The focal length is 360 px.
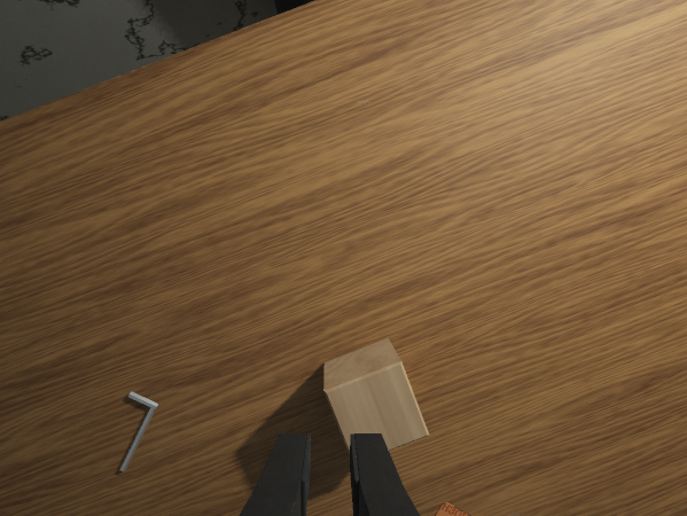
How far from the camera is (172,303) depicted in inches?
8.17

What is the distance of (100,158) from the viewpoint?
20.0 cm

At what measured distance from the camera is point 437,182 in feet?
0.687

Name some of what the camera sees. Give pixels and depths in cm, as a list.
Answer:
- hex key [141, 429]: 20.9 cm
- cube [373, 396]: 17.5 cm

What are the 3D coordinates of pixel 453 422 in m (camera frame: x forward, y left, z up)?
(0.220, -0.067, -0.101)

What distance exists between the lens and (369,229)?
21.0 centimetres

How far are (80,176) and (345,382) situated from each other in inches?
7.26

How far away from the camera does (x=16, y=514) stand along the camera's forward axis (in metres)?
0.212

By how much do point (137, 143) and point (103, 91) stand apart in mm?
33

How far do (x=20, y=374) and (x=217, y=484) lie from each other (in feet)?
0.433

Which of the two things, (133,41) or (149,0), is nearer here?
(149,0)

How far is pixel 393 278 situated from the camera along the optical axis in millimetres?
212

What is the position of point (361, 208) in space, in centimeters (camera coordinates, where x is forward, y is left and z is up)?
(20.9, -1.1, 2.9)

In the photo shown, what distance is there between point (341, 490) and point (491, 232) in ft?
0.593

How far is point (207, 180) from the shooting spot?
0.204 m

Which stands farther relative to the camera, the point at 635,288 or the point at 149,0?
the point at 149,0

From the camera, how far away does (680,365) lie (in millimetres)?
224

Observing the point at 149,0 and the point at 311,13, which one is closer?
the point at 311,13
